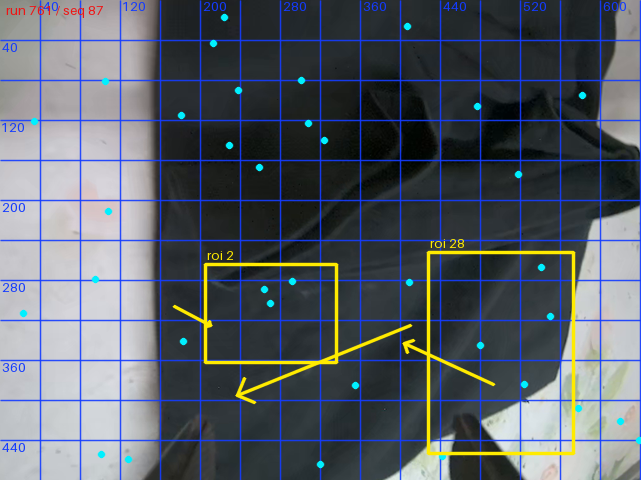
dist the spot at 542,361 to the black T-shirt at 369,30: 24.6 centimetres
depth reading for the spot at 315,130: 17.4 centimetres
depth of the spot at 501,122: 22.4 centimetres
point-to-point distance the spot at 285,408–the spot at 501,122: 17.3 centimetres
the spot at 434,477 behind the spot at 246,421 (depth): 12.2 centimetres
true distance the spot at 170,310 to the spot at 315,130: 8.7 centimetres
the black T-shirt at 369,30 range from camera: 17.0 centimetres
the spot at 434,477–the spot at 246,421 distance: 18.5 centimetres
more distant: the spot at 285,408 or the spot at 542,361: The spot at 542,361
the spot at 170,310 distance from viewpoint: 16.6 centimetres
